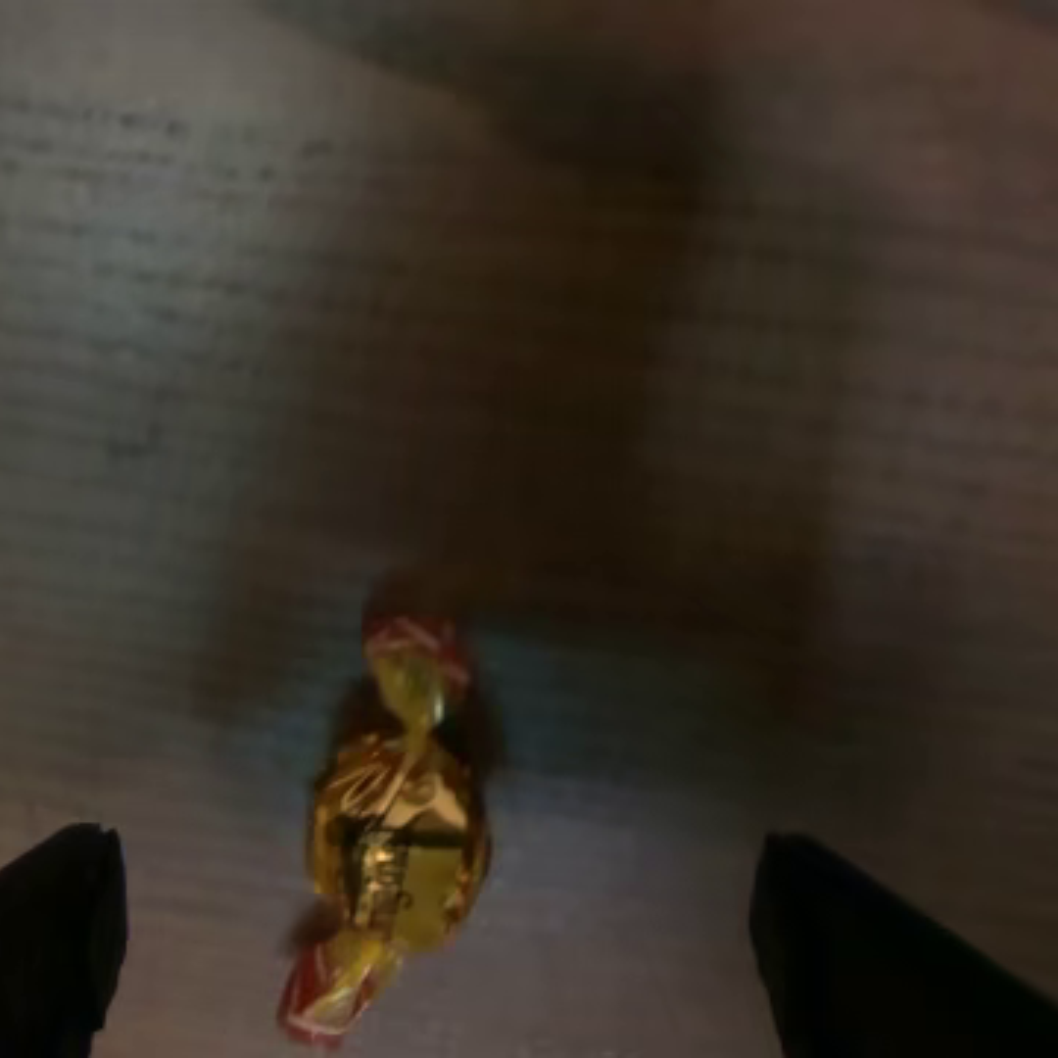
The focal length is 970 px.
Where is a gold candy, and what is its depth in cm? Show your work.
Pixel: (392, 824)
Edges: (310, 819), (490, 846)
Apparent size = sqrt((490 - 310)^2 + (846 - 819)^2) = 182 px
Physical size ≈ 2.1 cm
Depth = focal length * physical size / apparent size = 970 * 2.1 / 182 = 11.2 cm
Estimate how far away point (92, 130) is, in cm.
9.6
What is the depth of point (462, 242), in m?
0.098
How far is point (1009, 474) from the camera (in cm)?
10.3
